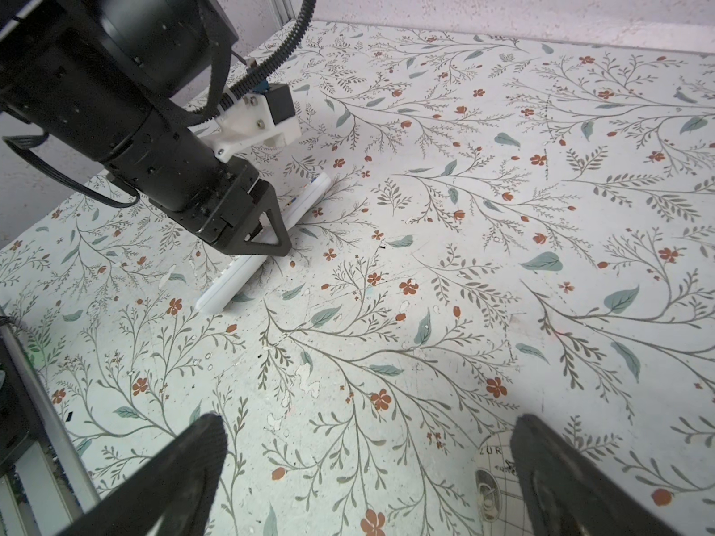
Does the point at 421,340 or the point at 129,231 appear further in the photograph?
the point at 129,231

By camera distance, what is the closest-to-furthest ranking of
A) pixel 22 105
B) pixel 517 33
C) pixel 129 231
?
1. pixel 22 105
2. pixel 129 231
3. pixel 517 33

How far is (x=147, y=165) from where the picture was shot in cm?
20.1

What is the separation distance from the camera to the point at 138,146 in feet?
0.634

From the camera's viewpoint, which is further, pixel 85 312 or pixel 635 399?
pixel 85 312

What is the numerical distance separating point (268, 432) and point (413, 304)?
0.514 ft

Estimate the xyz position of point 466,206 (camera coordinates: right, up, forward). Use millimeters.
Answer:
(117, 61, 312)

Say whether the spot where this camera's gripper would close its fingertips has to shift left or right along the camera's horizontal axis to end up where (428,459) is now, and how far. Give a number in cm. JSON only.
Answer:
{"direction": "right", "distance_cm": 4.8}

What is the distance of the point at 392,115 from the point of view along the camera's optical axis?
1.370 feet

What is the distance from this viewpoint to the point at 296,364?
0.272 metres

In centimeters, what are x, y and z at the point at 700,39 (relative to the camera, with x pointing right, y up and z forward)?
(44.1, 27.5, 35.8)

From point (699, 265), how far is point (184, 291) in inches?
19.07

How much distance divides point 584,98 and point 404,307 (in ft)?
1.107

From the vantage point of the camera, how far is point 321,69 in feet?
1.748

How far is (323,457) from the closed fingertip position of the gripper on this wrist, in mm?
162

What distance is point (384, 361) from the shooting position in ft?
0.835

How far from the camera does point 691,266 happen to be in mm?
232

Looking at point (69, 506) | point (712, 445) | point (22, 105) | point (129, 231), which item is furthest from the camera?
point (129, 231)

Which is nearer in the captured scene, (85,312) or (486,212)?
(486,212)

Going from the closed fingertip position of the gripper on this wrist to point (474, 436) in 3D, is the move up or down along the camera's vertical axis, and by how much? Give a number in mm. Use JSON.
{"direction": "down", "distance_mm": 64}

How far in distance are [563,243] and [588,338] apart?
0.276 ft

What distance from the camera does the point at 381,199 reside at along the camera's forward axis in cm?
34.5

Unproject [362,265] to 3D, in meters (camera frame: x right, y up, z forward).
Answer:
(0.006, 0.003, 0.307)

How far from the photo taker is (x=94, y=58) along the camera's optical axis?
16.7cm

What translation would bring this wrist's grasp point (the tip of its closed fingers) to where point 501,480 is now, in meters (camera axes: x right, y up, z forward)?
(0.080, -0.066, 0.076)

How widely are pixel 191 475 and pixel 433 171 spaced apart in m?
0.338

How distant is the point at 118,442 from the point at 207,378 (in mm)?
87
